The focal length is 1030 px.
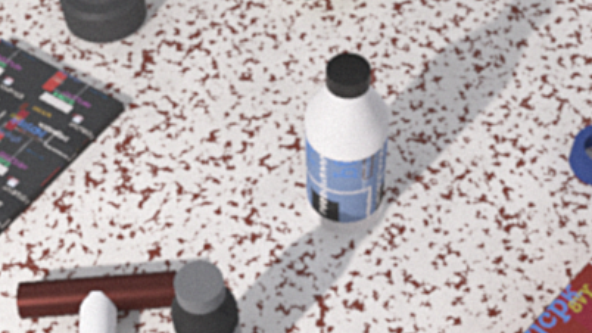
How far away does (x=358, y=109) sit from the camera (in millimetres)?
679

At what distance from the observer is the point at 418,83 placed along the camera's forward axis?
33.93 inches

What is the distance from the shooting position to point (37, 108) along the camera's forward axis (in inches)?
33.12

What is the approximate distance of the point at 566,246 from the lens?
0.759 metres

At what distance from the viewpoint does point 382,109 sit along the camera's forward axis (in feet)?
2.281

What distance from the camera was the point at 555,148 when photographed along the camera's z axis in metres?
0.816

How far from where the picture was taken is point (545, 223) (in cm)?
77.3

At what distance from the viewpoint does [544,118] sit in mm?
835

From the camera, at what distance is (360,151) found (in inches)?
27.29
